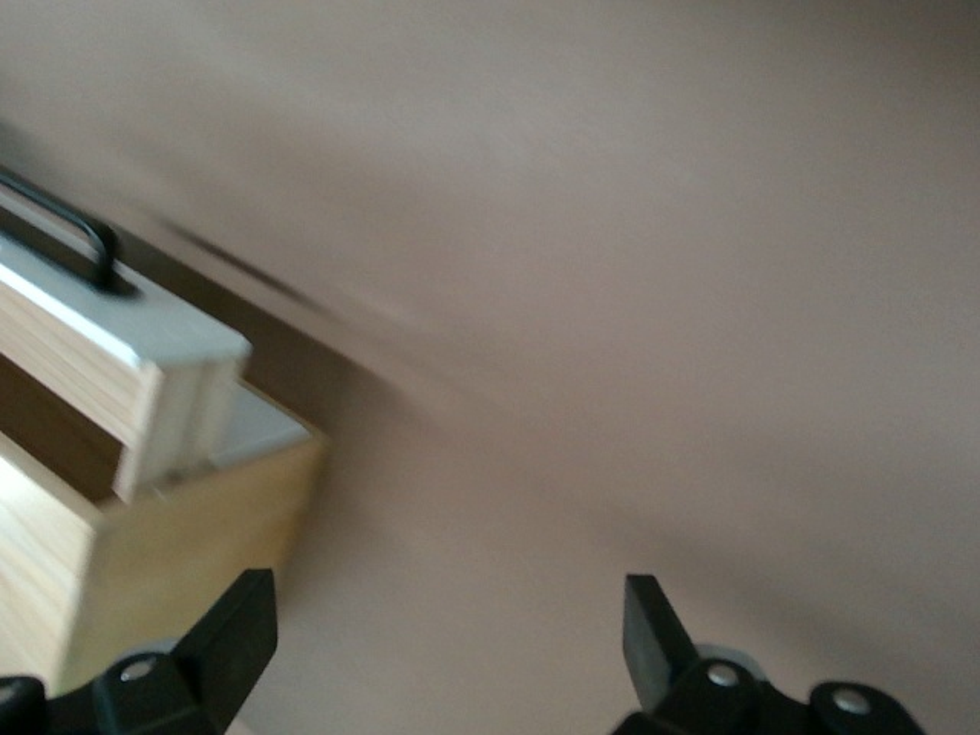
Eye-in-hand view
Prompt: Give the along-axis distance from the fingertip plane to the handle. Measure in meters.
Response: 0.242

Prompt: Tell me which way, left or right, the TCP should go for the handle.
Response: left

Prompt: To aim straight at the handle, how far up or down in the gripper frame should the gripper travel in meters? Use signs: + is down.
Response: -0.110

